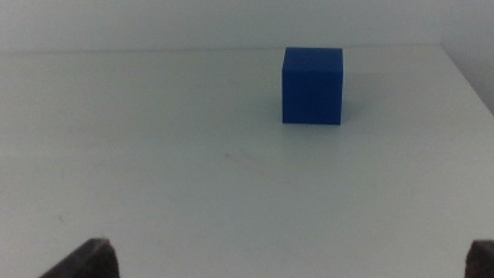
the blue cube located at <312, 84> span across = 5.0 cm
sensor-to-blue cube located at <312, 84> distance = 46.9 cm
